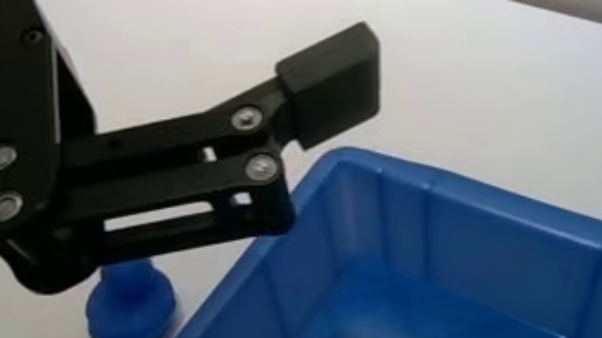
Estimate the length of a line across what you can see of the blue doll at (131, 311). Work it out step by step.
True size: about 4.5 cm
Opposite edges: (87, 318), (176, 305)
Size in pixels = sqrt((176 - 87)^2 + (318 - 305)^2) = 90 px
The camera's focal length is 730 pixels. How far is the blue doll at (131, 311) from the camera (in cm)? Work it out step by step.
Depth = focal length * true size / size in pixels = 730 * 4.5 / 90 = 36.5 cm
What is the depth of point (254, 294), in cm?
30.9
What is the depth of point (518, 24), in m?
0.480
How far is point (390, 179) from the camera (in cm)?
32.2
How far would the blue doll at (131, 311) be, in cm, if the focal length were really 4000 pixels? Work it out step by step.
Depth = focal length * true size / size in pixels = 4000 * 4.5 / 90 = 200.0 cm
